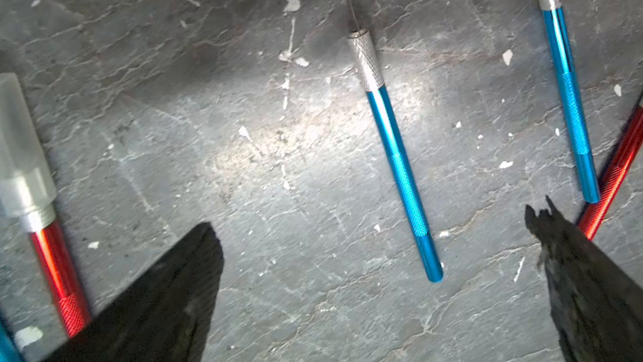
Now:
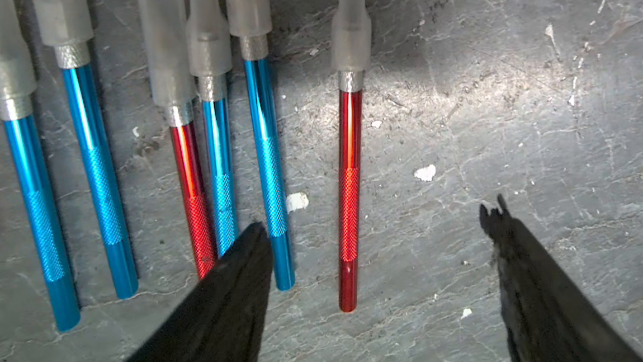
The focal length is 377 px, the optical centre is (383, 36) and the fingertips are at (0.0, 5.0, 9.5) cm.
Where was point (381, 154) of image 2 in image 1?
[108, 271]
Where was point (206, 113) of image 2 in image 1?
out of view
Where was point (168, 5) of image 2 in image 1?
out of view
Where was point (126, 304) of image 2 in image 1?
out of view
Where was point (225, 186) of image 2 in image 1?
out of view
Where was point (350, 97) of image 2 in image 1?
[40, 233]
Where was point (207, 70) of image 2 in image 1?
out of view
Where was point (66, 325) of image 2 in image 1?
out of view
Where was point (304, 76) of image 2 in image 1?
out of view
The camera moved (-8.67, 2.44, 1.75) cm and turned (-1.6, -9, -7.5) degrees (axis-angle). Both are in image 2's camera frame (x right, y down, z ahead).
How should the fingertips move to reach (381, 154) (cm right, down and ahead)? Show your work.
Same point in image 1: (108, 271)
Lens distortion: small
Without the rotation = (108, 271) rotated by (1.6, 9, 7.5) degrees = (170, 205)
Parallax in x = 170 - 381 = -211 px
Pixels from centre = 170 - 383 = -213 px
Depth = (focal length × move right - pixels from centre × move ahead) / parallax = (377 × (-8.67) - (-213) × 1.75) / (-211) = (-3268.59 - (-372.75)) / (-211) = -2895.84 / (-211) = 13.7 cm
Right of the camera ≈ -0.1 cm
Down from the camera ≈ 4.0 cm
Offset = (right, down, depth) - fingertips = (-0.1, 4.0, 13.7) - (0.0, 5.0, 9.5) = (-0.1, -1.0, 4.2) cm
Between the fingers? no
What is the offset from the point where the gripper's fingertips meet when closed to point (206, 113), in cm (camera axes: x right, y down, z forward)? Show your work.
Same point in image 1: out of view, so can't triangulate
Estimated depth ≈ 12.2 cm
Right of the camera ≈ -5.7 cm
Down from the camera ≈ 2.3 cm
Offset = (right, down, depth) - fingertips = (-5.7, 2.3, 12.2) - (0.0, 5.0, 9.5) = (-5.7, -2.7, 2.7) cm
Between the fingers? no
